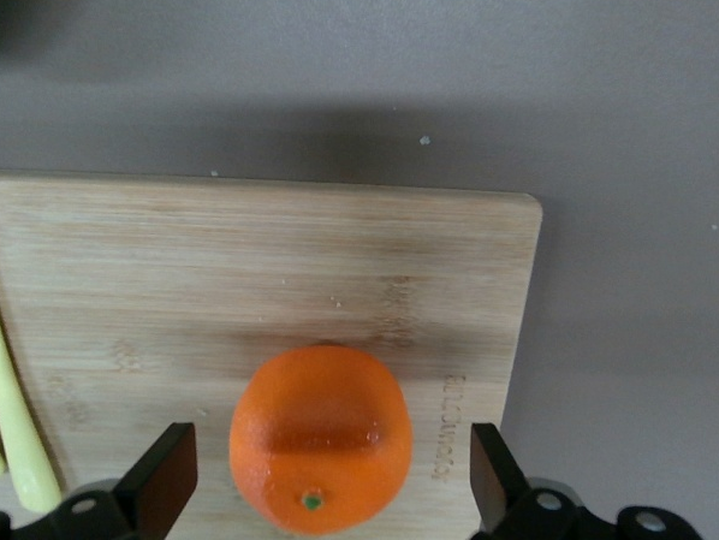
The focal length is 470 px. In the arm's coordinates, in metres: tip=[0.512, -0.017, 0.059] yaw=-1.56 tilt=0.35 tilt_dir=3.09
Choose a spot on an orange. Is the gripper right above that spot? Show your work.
Orange: pixel (321, 433)
Where the gripper would land: (334, 425)
Error right in the picture ~ -0.005 m
Error up in the picture ~ -0.003 m
Picture right, in the arm's axes = (cos(yaw), sin(yaw)) = (cos(-1.56), sin(-1.56)) = (0.011, -1.000)
Picture up, in the arm's axes = (-sin(yaw), cos(yaw)) = (1.000, 0.011)
Move = error right * picture right + error up * picture up = -0.005 * (0.011, -1.000) + (-0.003) * (1.000, 0.011) = (-0.003, 0.005) m
Goal = tip + move = (0.512, -0.017) + (-0.003, 0.005) = (0.509, -0.012) m
Distance to move = sqrt((-0.003)**2 + 0.005**2) = 0.006 m
Lined up (within 0.02 m)? 0.006 < 0.02, so yes
